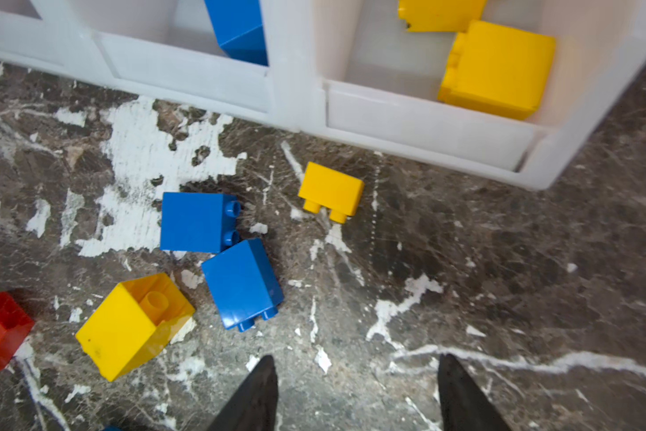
Are the jaws located right of the small yellow lego at pixel (141, 314) in this frame? True or false? true
Does the small solid-blue studded plastic brick at pixel (197, 217) need to be pushed right or left to be horizontally centred in the photo? right
Going by the picture alone, is the small solid-blue studded plastic brick at pixel (197, 217) up or down from the small yellow lego at pixel (141, 314)? One word. up
